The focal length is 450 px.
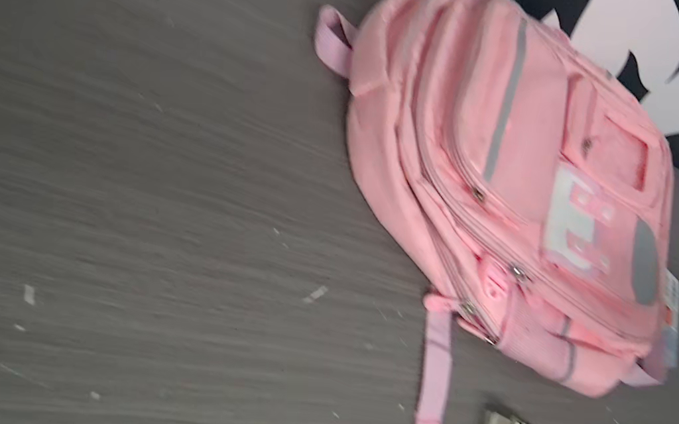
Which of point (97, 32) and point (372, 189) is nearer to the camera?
point (97, 32)

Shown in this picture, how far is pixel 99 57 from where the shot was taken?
32.6cm

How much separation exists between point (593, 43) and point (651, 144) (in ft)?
0.471

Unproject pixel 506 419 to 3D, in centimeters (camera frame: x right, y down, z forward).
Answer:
(15.8, 18.3, 41.0)

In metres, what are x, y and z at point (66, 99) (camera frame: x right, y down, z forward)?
(-0.184, -0.071, 0.306)

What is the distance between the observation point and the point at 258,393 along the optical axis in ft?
1.016

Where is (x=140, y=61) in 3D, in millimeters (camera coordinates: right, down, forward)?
(-149, -105, 340)

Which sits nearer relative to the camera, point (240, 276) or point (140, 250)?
point (140, 250)

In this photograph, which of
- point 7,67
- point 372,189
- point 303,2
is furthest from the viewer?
point 303,2

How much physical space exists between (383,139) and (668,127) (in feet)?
1.938

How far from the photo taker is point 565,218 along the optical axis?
0.459m

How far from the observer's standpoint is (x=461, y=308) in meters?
0.399

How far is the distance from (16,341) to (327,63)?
0.317m

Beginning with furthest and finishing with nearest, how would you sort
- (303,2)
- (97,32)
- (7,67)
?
(303,2) → (97,32) → (7,67)

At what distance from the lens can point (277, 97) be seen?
1.282 ft

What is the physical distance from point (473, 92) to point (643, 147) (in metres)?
0.300

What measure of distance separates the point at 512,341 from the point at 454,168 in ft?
0.513

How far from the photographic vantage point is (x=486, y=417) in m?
0.400

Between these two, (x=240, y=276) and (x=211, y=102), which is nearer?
(x=240, y=276)

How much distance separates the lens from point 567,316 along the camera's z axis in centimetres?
44.4

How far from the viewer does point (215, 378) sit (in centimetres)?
29.9

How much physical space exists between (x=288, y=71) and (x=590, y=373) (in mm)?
397

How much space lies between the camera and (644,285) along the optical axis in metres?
0.473
